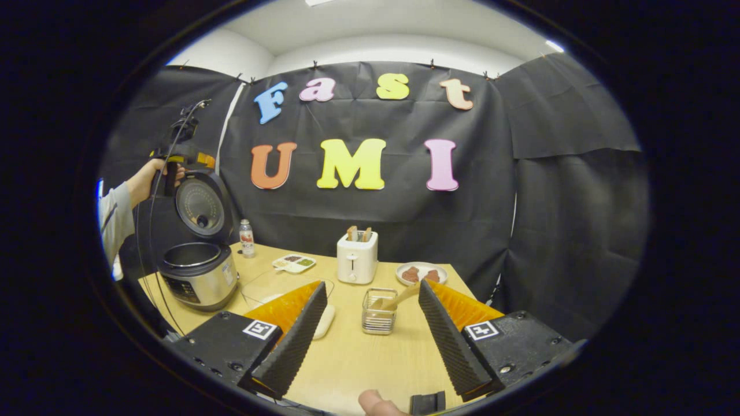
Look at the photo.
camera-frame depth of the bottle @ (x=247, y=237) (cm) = 66.3
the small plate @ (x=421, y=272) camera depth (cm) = 68.8
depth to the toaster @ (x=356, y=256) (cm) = 57.3
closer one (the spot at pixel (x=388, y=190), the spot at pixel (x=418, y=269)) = spot at pixel (x=418, y=269)
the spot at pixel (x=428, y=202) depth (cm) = 85.6
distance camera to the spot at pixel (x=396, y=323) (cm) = 37.9
